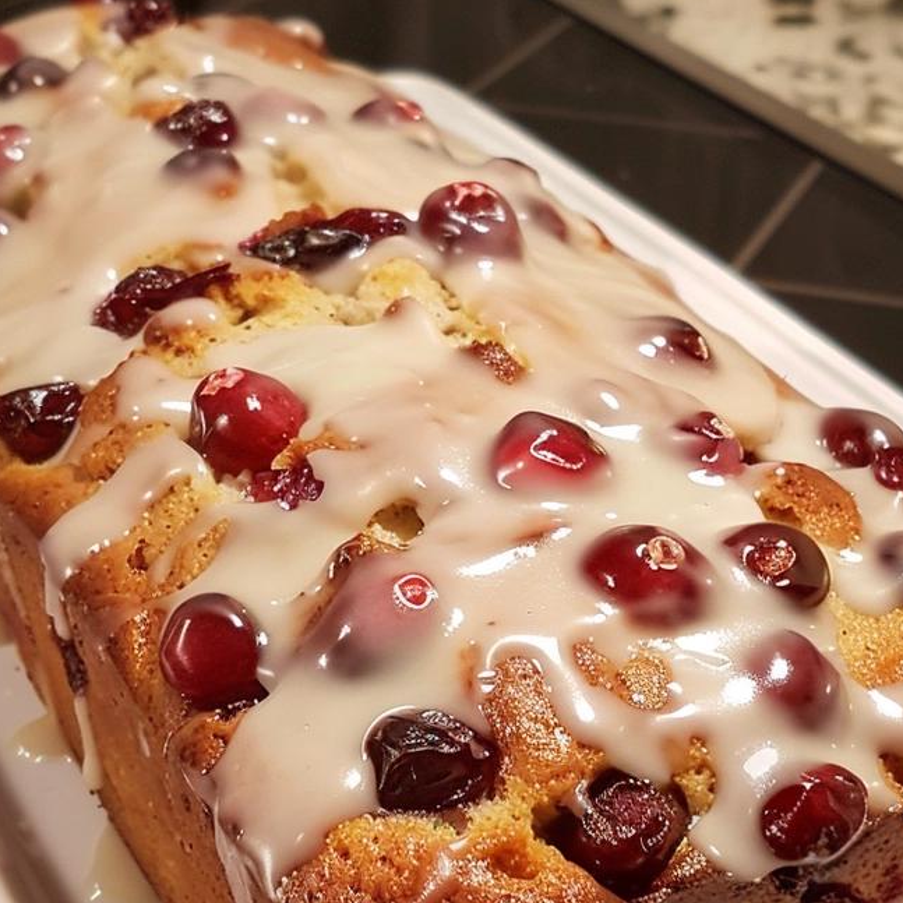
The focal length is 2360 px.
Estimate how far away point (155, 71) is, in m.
0.367
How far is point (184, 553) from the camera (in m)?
0.277
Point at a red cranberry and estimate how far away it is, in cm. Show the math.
Position in the image: (621, 831)
Edge pixels: (550, 842), (688, 817)
Size in pixels = sqrt((688 - 550)**2 + (842 - 817)**2) = 140 px
Physical size ~ 1.5 cm
Depth = focal length * physical size / size in pixels = 2360 * 1.5 / 140 = 25.3 cm
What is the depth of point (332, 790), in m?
0.249
